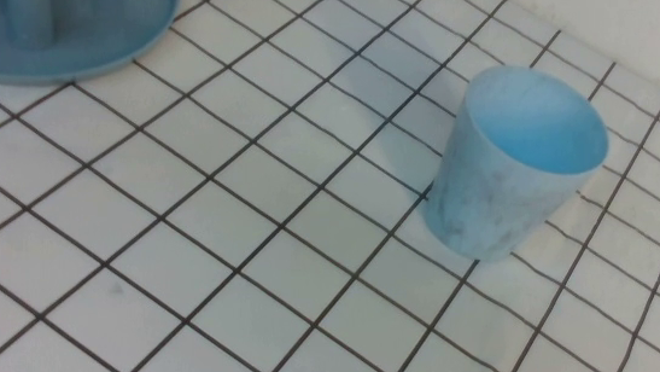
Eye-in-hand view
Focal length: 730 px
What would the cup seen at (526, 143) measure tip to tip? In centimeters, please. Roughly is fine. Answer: 10 centimetres.
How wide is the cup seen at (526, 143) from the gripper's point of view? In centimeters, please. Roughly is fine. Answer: About 7 centimetres.
